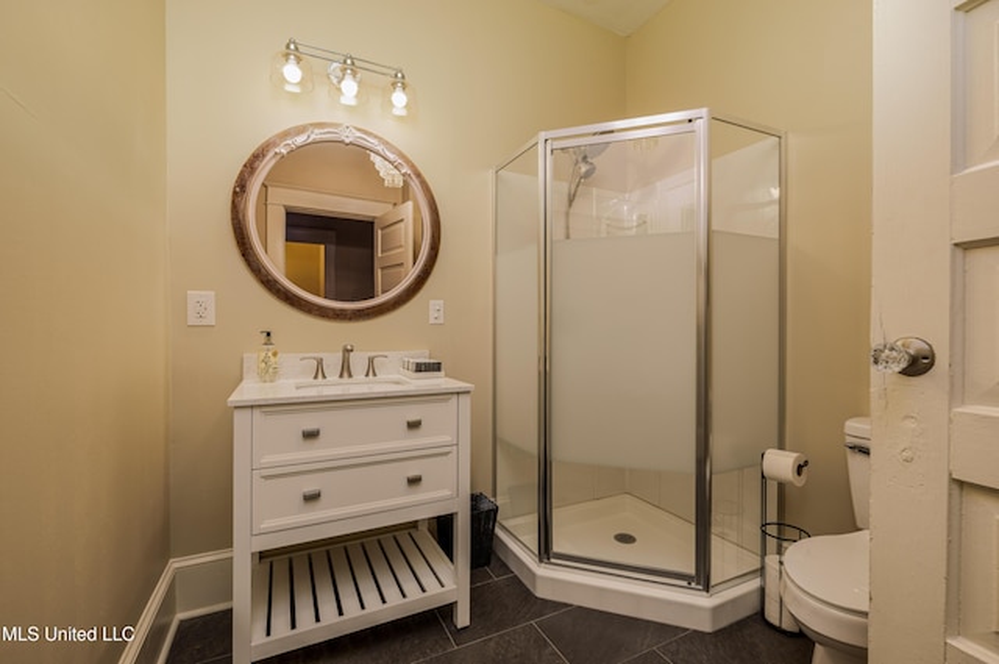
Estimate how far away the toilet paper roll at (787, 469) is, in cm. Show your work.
Edge pixels: (761, 462), (807, 471)
Actual span ≈ 16.2 cm
Span in pixels = √((807 − 761)² + (471 − 462)²) = 47 px
Focal length ≈ 450 px
Depth = focal length × actual span ÷ span in pixels = 450 × 16.2 ÷ 47 = 155.1 cm
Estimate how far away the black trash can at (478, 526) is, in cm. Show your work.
Edge pixels: (473, 492), (473, 569)
Actual span ≈ 33.6 cm
Span in pixels = 569 − 492 = 77 px
Depth = focal length × actual span ÷ span in pixels = 450 × 33.6 ÷ 77 = 196.4 cm
